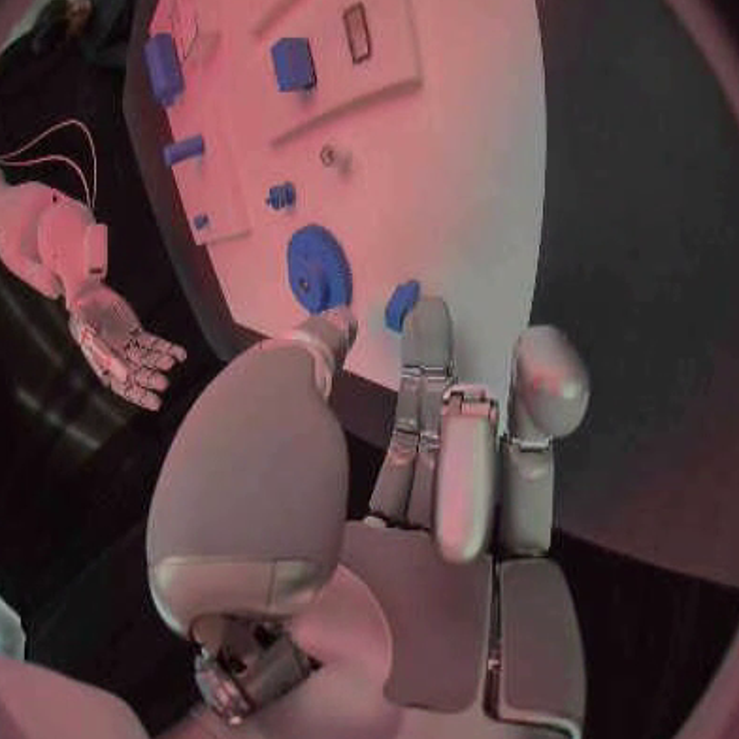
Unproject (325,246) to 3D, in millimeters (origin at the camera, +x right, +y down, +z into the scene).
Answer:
(-29, -67, 162)

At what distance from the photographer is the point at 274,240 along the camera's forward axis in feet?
0.675

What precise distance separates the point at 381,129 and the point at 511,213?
7.3cm

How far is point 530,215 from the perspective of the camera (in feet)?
0.301

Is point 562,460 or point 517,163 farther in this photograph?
point 562,460

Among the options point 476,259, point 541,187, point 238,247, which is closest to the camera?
point 541,187

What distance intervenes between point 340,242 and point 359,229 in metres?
0.019

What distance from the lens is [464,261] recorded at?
4.81 inches

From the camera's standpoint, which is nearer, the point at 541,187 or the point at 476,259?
the point at 541,187

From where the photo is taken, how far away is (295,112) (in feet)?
0.398

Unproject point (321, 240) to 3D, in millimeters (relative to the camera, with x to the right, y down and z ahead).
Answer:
(-32, -71, 162)

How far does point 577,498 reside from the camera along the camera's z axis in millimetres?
138

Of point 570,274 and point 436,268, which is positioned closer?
point 570,274

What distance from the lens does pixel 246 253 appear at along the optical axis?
24.5cm

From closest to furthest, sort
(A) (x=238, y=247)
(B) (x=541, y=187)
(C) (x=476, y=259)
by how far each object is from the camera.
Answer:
(B) (x=541, y=187) < (C) (x=476, y=259) < (A) (x=238, y=247)

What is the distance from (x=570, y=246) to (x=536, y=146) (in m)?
0.037

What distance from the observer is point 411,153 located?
108mm

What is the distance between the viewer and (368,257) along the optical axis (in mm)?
158

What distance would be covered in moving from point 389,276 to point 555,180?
0.103 metres

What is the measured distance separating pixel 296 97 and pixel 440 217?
0.104 metres

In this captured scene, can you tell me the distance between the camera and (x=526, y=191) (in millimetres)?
88

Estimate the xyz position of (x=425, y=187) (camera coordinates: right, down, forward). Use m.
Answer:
(0.029, -0.074, 0.115)

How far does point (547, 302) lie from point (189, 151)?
289mm
